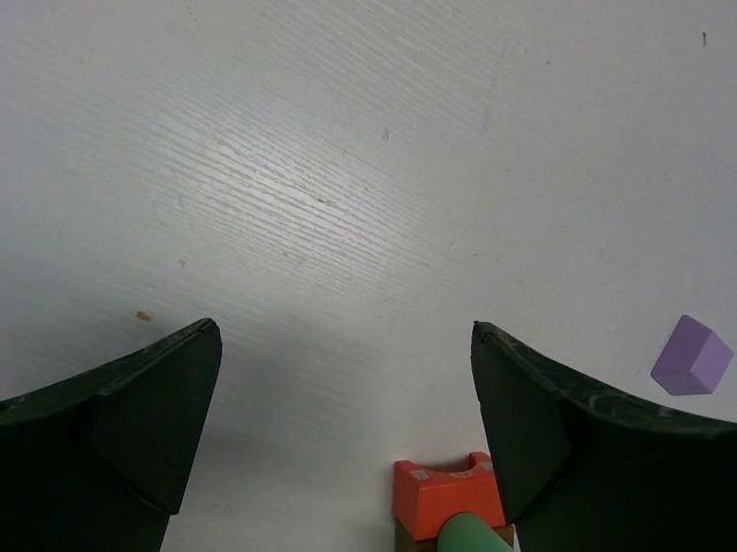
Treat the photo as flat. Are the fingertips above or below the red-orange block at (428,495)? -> Above
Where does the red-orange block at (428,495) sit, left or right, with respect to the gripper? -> Right
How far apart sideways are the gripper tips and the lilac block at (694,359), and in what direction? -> Right by 229 mm
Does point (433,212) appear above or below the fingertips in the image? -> Above
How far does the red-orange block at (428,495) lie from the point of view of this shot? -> 228 mm
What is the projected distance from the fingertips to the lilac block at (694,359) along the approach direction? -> 69 mm
